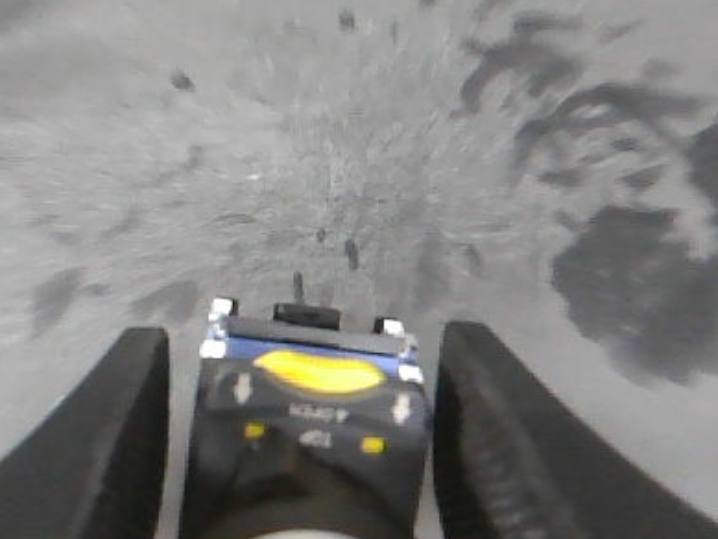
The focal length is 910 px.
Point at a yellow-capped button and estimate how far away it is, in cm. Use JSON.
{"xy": [311, 371], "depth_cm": 10.6}
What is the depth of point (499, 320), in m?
0.267
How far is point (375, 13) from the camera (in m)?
0.322
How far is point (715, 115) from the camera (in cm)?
29.2
